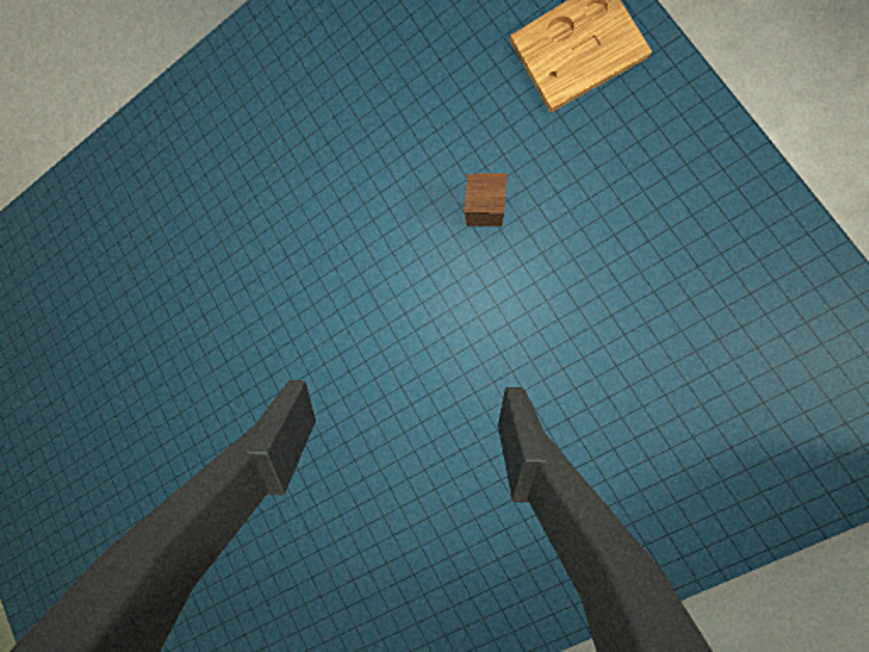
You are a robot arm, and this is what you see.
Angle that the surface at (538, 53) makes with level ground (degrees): 0
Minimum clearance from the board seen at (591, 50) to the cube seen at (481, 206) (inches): 4
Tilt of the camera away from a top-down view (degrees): 10
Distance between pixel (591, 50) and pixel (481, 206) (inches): 10
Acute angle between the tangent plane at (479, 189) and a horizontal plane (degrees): 0
